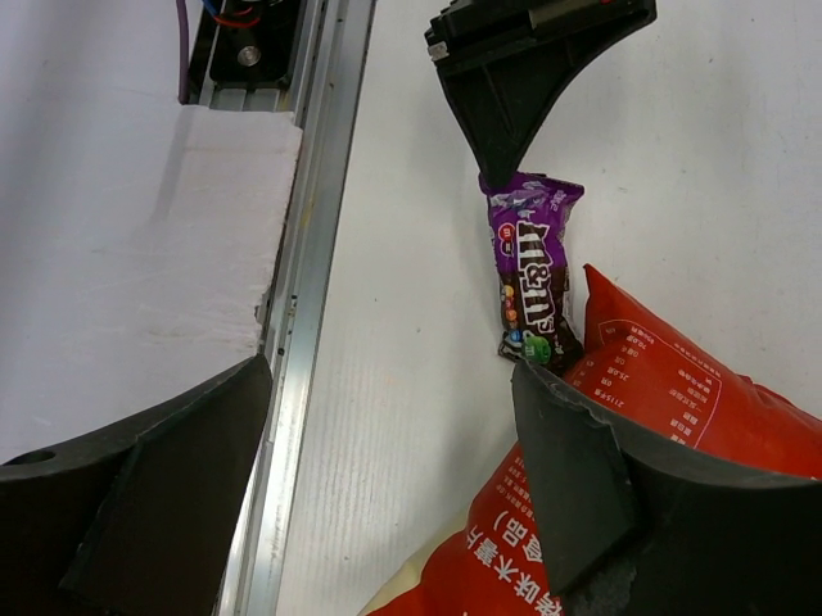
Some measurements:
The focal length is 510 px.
Is the chip bag near (681,411) left or right of the gripper, and by how much? [inches]
right by 5.2 in

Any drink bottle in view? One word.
No

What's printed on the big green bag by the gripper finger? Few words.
Bag is red; white Chinese text

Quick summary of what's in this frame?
A black gripper is over a white surface with a small M&M's packet and a big red snack bag with white Chinese text, next to a metal rail.

